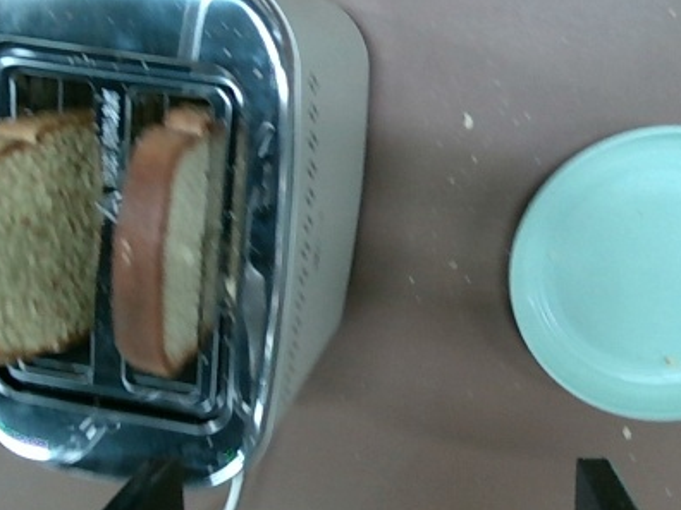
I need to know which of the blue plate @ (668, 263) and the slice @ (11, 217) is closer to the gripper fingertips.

The slice

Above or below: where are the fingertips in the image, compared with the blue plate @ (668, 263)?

Below

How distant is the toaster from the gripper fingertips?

Roughly 20.4cm

